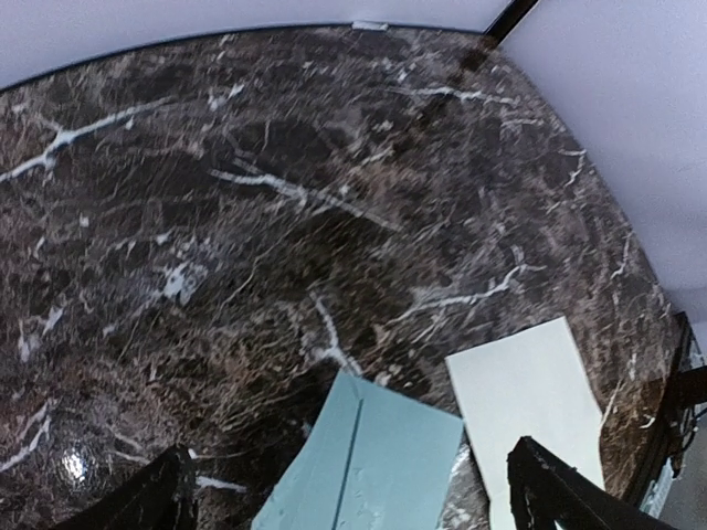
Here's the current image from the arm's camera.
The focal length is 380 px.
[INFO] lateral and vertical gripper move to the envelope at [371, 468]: right by 0.016m, down by 0.137m
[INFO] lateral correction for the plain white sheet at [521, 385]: right
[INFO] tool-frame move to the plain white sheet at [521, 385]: right by 0.162m, down by 0.142m, forward by 0.182m
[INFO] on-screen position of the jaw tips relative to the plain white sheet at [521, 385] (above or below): below
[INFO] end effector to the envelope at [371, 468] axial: 0.098m
